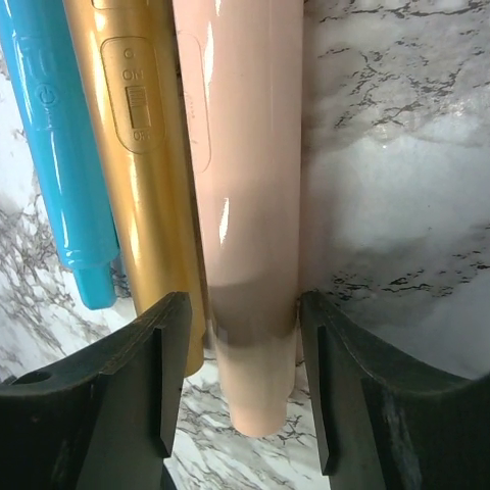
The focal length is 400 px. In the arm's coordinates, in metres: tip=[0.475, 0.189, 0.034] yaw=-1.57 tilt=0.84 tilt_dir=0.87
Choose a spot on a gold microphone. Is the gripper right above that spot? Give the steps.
Gold microphone: pixel (123, 38)
Spot straight below the gripper: (246, 300)
Error right in the picture ≈ -0.037 m
Error up in the picture ≈ 0.089 m
Picture right, in the arm's axes = (cos(yaw), sin(yaw)) = (cos(-1.57), sin(-1.57)) = (0.001, -1.000)
Picture up, in the arm's axes = (-sin(yaw), cos(yaw)) = (1.000, 0.001)
Move = error right × picture right + error up × picture up = -0.037 × (0.001, -1.000) + 0.089 × (1.000, 0.001) = (0.089, 0.037) m
New position = tip + move = (0.475, 0.189) + (0.089, 0.037) = (0.564, 0.226) m
Distance to move = √(0.089² + 0.037²) = 0.096 m
Lined up (within 0.02 m)? 0.096 ≥ 0.02, so no
